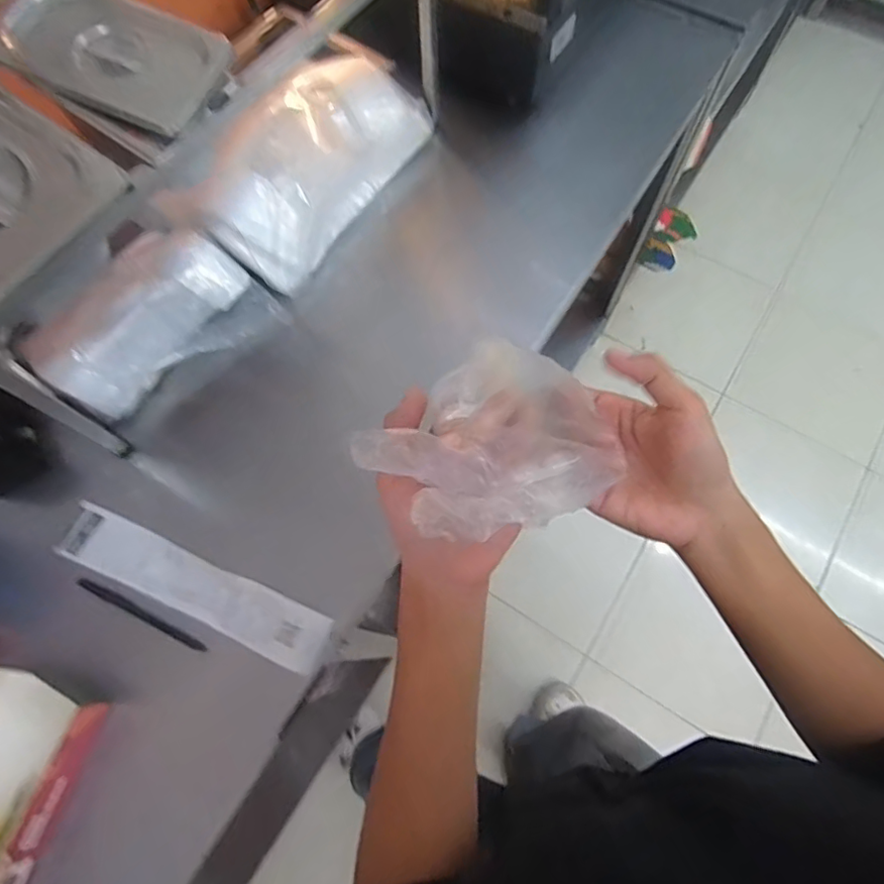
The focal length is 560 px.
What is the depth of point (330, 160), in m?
0.64
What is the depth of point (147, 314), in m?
0.58
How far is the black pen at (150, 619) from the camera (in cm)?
56.0
